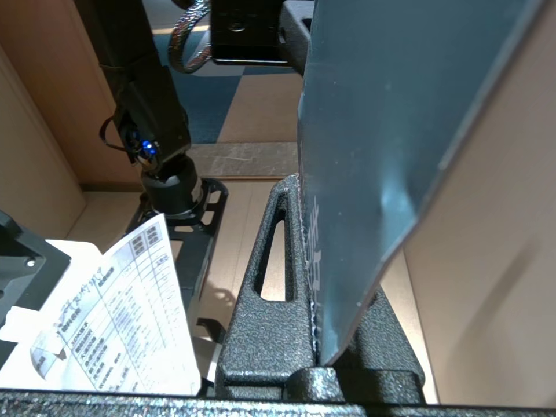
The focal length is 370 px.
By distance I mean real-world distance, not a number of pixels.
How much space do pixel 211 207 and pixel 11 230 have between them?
40.9 cm

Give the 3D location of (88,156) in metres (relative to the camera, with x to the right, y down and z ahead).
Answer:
(-0.717, -0.198, 1.380)

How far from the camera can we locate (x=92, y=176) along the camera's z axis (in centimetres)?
145.4

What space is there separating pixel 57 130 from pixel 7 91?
0.208 metres

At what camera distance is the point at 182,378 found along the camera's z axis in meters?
0.438

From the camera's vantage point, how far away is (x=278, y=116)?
5.946 ft

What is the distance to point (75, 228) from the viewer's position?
138.5 centimetres

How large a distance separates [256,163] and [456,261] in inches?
38.35

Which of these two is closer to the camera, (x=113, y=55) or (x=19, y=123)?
(x=113, y=55)

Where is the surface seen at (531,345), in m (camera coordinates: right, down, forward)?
(0.341, 0.185, 0.510)

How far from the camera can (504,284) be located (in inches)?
22.70

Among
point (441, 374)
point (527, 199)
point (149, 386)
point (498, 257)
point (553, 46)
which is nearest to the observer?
point (149, 386)

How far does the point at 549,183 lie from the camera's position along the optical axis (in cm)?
46.0

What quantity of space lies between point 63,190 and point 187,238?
1.028 meters

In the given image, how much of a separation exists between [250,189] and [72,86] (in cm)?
70.6

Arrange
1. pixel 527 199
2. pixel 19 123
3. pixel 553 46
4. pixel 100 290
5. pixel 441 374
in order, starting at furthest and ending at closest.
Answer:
1. pixel 19 123
2. pixel 441 374
3. pixel 527 199
4. pixel 553 46
5. pixel 100 290

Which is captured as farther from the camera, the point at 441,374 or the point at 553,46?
the point at 441,374

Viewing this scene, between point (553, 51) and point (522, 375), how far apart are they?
428 millimetres

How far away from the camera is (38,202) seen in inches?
48.70

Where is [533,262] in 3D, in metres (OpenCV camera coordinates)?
(0.335, 0.071, 0.497)

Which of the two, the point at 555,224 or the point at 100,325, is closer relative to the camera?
the point at 100,325

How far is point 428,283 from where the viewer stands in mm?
947

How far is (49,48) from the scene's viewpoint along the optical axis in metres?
1.098
